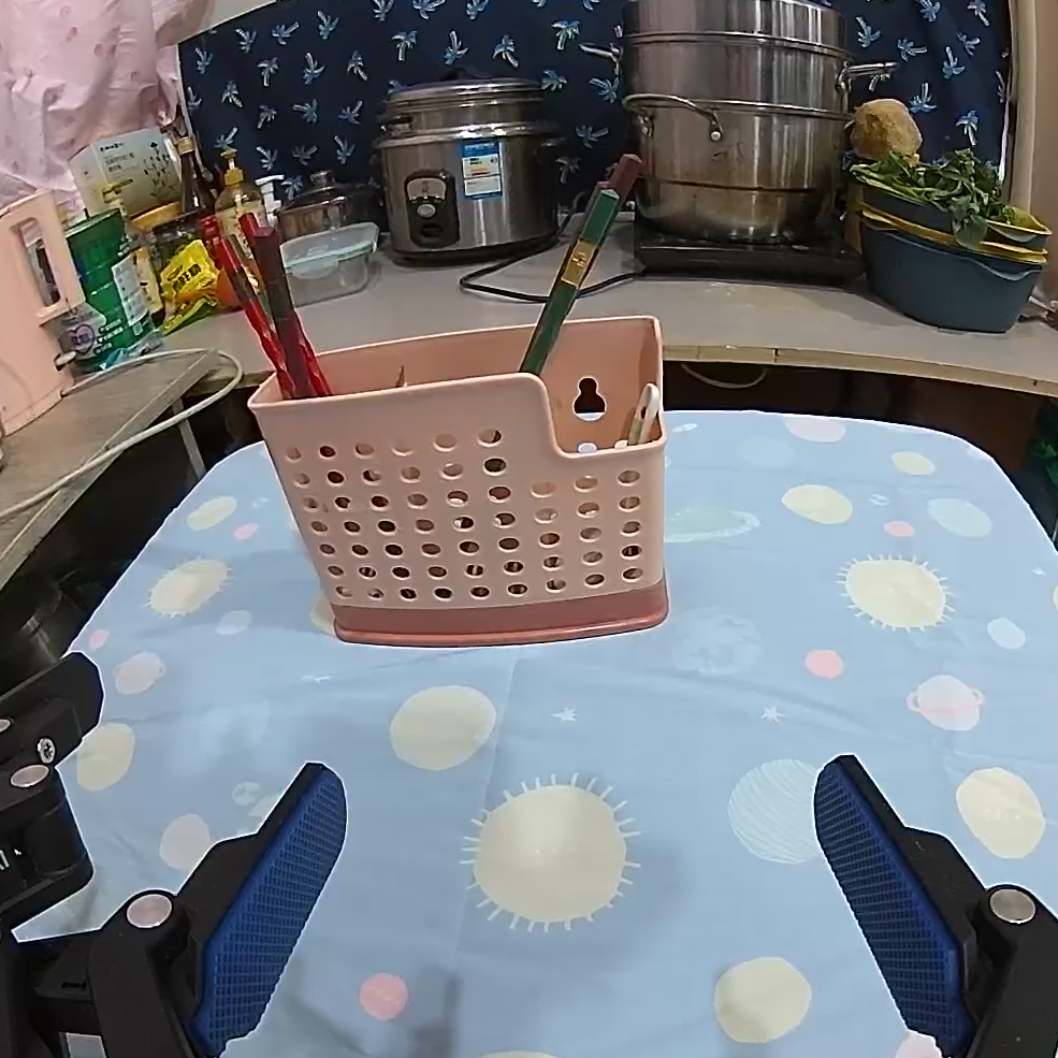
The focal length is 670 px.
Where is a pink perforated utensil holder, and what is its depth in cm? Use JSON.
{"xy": [461, 506], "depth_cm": 29.0}
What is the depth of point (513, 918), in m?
0.233
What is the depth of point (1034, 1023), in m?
0.045
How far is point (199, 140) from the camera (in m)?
0.880
